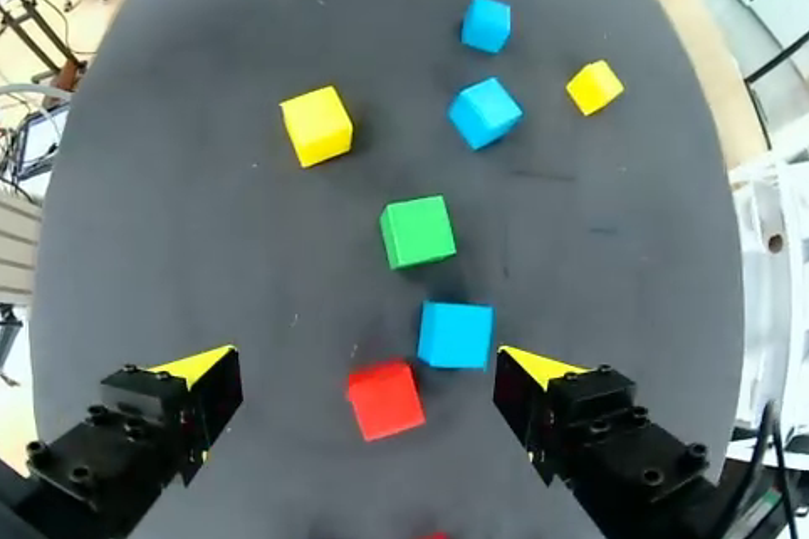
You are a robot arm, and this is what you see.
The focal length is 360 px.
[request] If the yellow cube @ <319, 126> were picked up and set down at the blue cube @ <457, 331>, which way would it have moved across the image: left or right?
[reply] Right
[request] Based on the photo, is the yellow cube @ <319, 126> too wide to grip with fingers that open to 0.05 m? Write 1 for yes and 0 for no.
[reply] 0
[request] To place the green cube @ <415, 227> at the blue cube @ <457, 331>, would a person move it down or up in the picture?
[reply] Down
